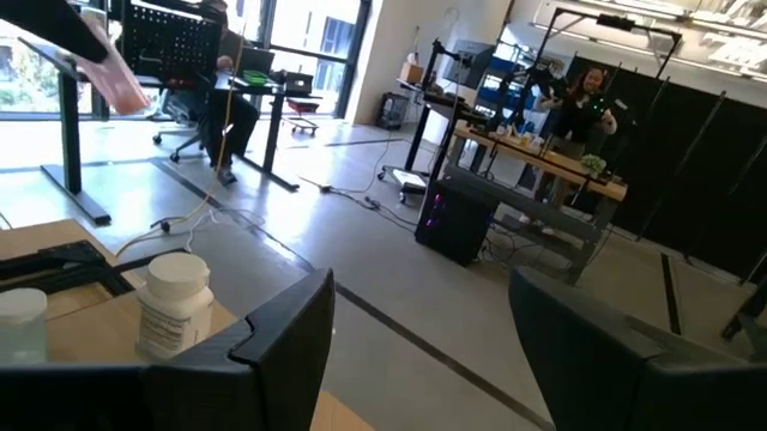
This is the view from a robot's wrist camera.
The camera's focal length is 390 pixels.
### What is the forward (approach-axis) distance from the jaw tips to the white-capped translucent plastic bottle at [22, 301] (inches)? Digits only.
4.6

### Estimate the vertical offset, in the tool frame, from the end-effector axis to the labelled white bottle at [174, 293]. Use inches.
down 3.8

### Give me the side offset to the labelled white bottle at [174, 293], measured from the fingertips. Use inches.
left 6.7

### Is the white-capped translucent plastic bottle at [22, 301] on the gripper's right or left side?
left

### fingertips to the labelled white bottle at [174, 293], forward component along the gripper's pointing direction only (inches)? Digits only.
5.8

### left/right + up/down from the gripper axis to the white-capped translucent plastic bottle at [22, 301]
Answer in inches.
left 9.9 and down 3.3

